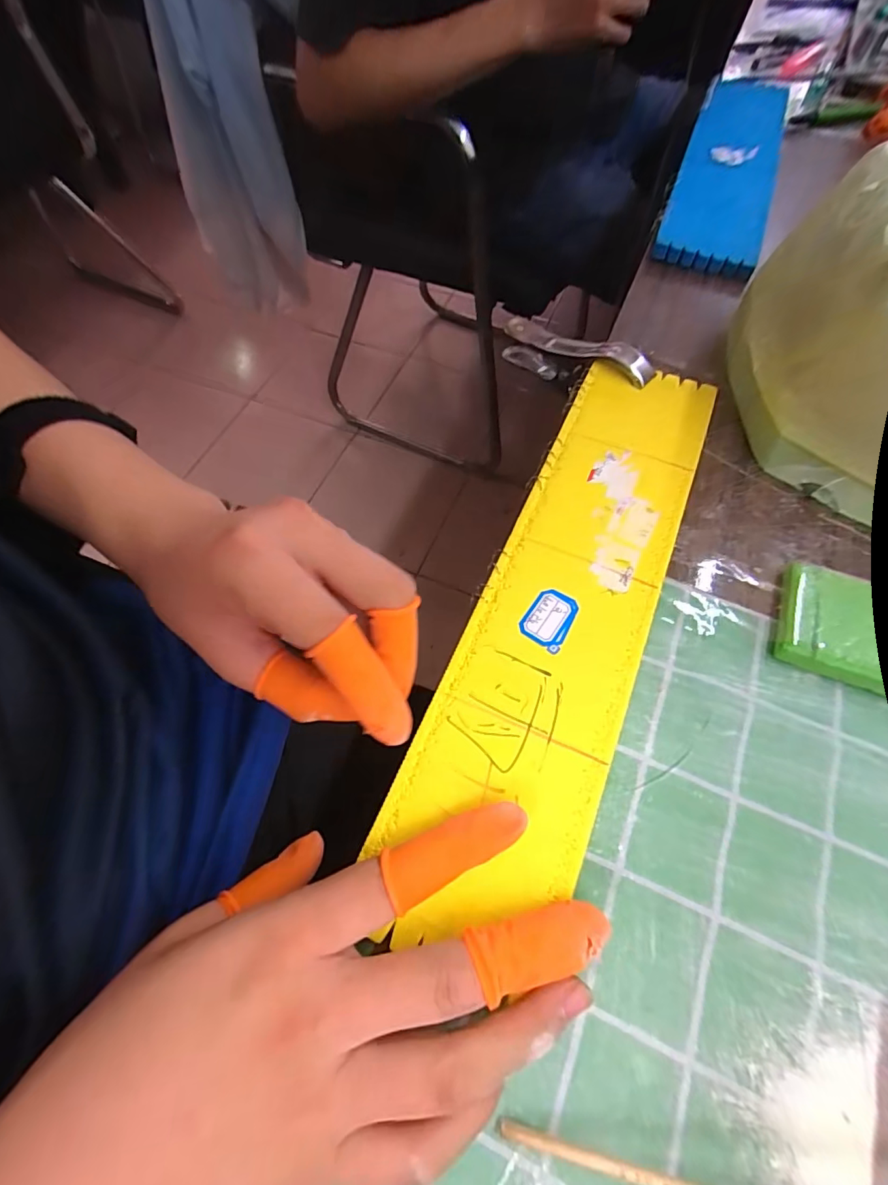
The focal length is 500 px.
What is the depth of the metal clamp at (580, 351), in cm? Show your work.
Opposite edges: (506, 321), (655, 374)
Real size: about 11.2 cm
Size in the image = sqrt((655 - 506)^2 + (374 - 321)^2) = 158 px
Depth = focal length * real size / size in the image = 500 * 11.2 / 158 = 35.4 cm
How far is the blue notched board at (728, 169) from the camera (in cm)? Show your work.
Opposite edges: (746, 81), (702, 273)
Real size: about 18.8 cm
Size in the image = sqrt((746 - 702)^2 + (273 - 81)^2) = 197 px
Depth = focal length * real size / size in the image = 500 * 18.8 / 197 = 47.7 cm
